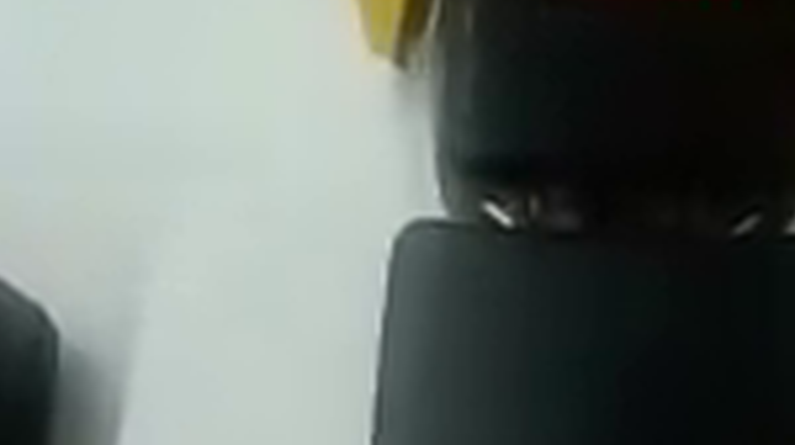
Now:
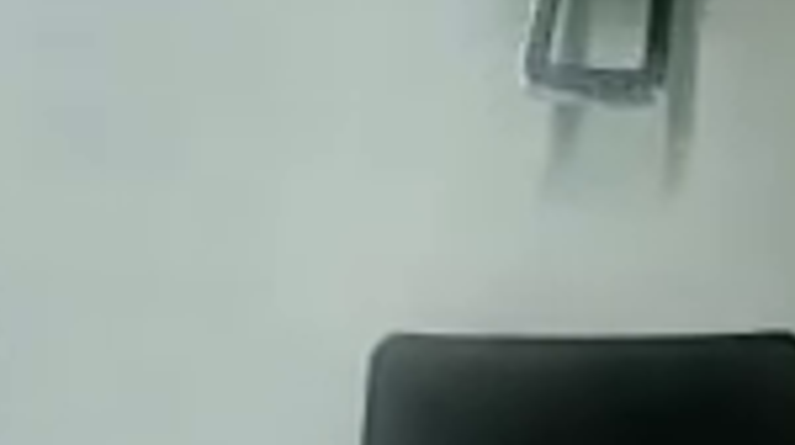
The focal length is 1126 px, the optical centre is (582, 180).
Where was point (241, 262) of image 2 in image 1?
out of view
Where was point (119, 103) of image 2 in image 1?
out of view
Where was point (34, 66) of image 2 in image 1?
out of view
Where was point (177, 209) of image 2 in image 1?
out of view
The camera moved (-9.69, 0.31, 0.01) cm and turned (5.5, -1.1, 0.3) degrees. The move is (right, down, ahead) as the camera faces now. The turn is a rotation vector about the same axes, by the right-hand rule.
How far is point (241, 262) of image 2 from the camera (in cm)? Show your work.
In image 1: out of view, so can't triangulate
Depth by eye ≈ 16.3 cm
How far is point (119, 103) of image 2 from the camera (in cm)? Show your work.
In image 1: out of view, so can't triangulate
Depth by eye ≈ 18.0 cm
